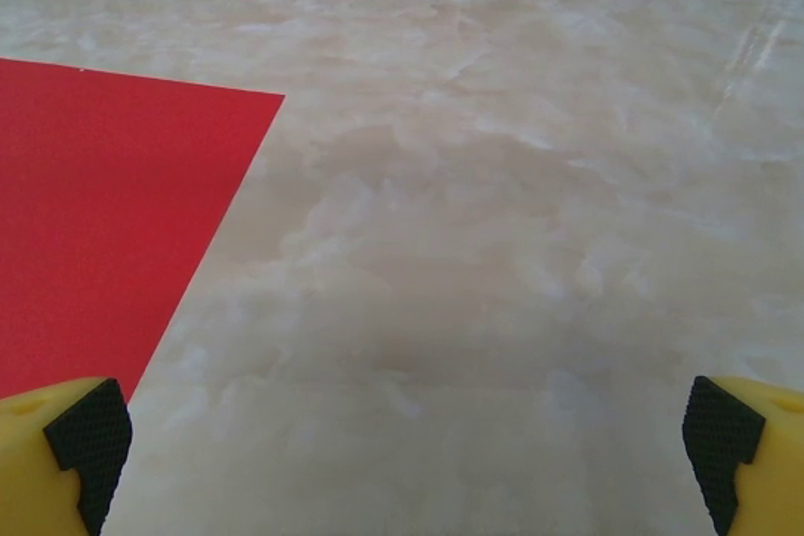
distance gripper fingertips→the red paper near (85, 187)?
Answer:
7.4 inches
